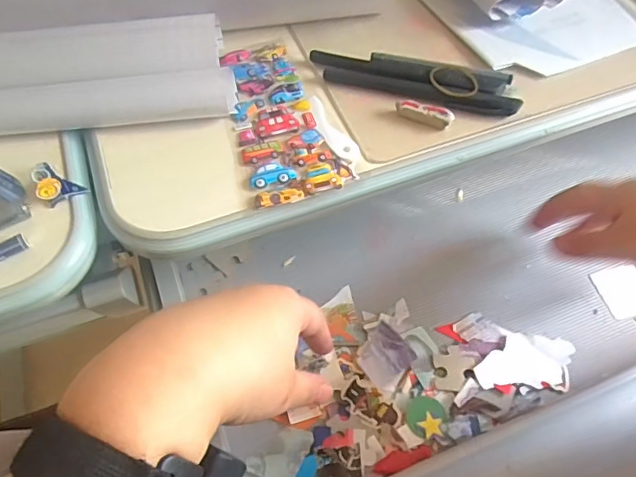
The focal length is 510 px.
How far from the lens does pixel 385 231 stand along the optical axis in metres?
0.461

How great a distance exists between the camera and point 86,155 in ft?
1.136

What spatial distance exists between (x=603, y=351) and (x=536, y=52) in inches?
9.30

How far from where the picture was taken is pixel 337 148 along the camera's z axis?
340 mm

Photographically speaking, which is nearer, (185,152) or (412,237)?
(185,152)

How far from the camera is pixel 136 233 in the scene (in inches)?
12.16

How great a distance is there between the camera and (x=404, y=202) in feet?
1.563

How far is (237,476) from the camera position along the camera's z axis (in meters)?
0.250

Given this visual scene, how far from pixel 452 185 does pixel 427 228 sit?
0.174ft

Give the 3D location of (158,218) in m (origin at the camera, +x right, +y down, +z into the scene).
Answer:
(-0.098, -0.012, 0.315)

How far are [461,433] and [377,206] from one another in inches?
8.14

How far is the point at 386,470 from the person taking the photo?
348mm

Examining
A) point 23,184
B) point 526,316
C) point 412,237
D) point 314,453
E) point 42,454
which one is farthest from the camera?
point 412,237

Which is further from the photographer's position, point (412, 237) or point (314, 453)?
point (412, 237)

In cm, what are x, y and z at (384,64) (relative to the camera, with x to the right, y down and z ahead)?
(4.9, -12.9, 38.1)

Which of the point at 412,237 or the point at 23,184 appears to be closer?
the point at 23,184

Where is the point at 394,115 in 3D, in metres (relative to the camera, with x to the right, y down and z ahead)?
(0.053, -0.086, 0.357)

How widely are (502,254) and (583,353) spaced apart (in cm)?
9.9

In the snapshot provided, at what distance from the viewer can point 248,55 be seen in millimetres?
392

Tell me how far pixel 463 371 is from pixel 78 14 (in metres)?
0.385

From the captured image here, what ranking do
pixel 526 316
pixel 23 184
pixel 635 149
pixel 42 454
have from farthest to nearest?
pixel 635 149 > pixel 526 316 > pixel 23 184 > pixel 42 454

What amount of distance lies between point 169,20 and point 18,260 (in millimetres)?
195

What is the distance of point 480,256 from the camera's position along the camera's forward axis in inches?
17.55
